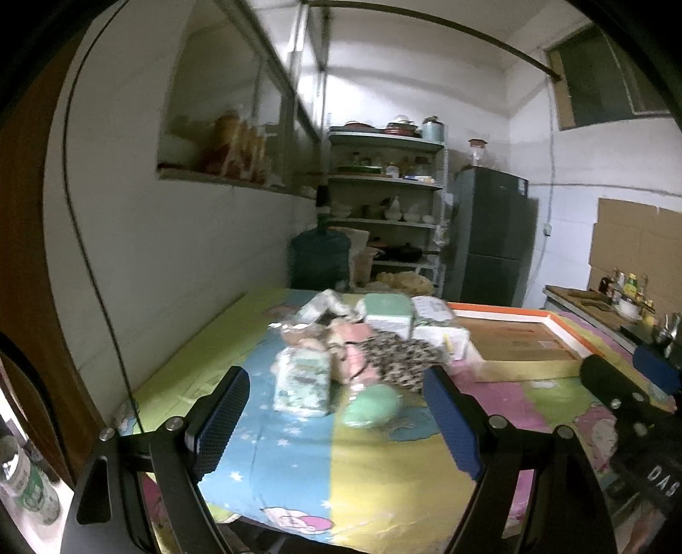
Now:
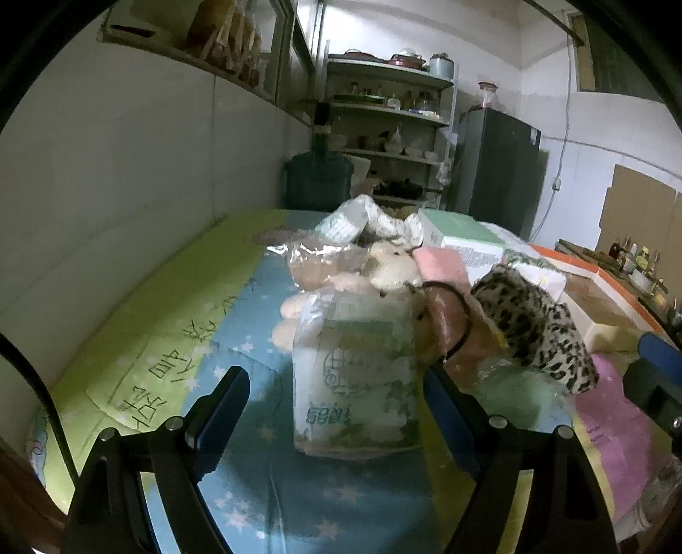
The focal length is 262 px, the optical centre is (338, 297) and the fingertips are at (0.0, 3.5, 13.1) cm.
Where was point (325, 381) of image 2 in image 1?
[287, 381]
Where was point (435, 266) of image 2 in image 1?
[351, 334]
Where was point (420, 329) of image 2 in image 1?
[343, 365]
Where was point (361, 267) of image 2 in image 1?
[317, 335]
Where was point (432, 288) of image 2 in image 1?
[348, 345]
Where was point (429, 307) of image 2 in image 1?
[347, 354]
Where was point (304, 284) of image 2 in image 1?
[290, 343]
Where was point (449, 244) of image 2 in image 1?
[370, 319]
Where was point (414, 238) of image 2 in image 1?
[360, 314]
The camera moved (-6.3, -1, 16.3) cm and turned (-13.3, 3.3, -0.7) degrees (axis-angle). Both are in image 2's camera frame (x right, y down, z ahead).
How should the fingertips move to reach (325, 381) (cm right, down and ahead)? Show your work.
Match in image 1: (287, 381)
Lens distortion: too large to triangulate
Depth by eye ≈ 10.4 cm
Right of the camera ≈ -0.5 cm
Down from the camera ≈ 3.5 cm
Offset = (right, down, depth) − fingertips = (-0.5, 3.5, 10.4) − (0.0, 3.5, 13.1) = (-0.5, 0.0, -2.7) cm
Between the fingers? maybe
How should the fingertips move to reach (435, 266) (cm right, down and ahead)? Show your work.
Match in image 1: (351, 334)
Lens distortion: small
Corrected for the turn = (351, 334) rotated by (13.3, -3.3, 0.7) degrees = (336, 273)
Shift in x = 336 − 435 = -99 px
Pixels from centre = 336 − 338 = -2 px
Depth = (focal length × move right − pixels from centre × move ahead) / shift = (262 × (-6.3) − (-2) × 16.3) / (-99) = (-1650.6 − (-32.6)) / (-99) = -1618 / (-99) = 16.3 cm
Right of the camera ≈ 6.4 cm
Down from the camera ≈ -2.0 cm
Offset = (right, down, depth) − fingertips = (6.4, -2.0, 16.3) − (0.0, 3.5, 13.1) = (6.4, -5.5, 3.2) cm
Between the fingers? no
